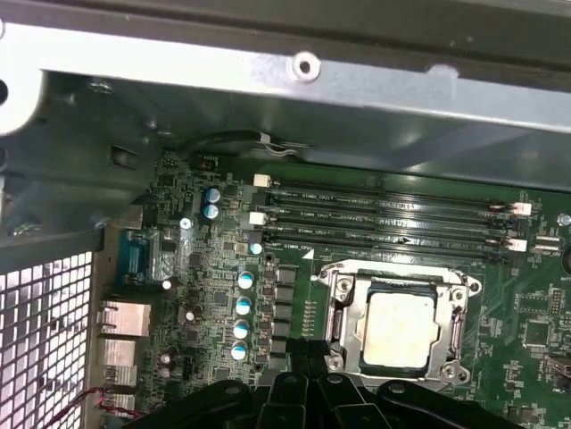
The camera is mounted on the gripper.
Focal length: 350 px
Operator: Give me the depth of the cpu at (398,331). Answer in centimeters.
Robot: 20.7 centimetres
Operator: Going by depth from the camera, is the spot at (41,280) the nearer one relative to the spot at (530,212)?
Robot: Yes
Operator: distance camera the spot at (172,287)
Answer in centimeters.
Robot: 20.7 centimetres
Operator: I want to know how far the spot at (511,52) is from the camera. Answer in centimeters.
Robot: 5.8 centimetres
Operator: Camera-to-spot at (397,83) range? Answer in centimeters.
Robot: 5.8 centimetres
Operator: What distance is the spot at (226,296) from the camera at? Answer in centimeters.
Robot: 21.0 centimetres
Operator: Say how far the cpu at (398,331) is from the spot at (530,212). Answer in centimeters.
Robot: 11.1 centimetres
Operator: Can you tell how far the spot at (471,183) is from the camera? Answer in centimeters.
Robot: 20.5 centimetres
